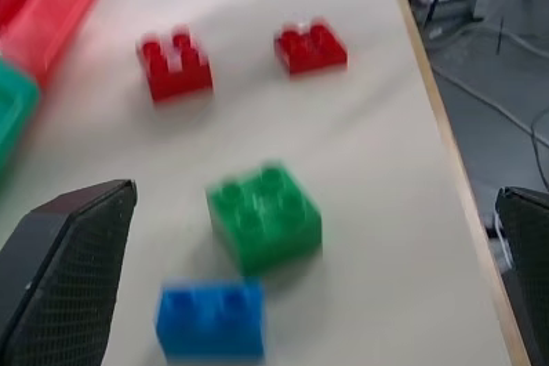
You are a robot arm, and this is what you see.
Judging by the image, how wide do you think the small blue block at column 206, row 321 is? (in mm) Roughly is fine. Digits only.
33
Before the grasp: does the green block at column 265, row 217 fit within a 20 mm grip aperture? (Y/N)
N
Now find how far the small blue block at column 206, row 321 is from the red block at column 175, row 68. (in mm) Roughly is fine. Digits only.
149
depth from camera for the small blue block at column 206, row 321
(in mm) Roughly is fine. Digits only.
166
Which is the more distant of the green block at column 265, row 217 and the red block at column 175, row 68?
red block
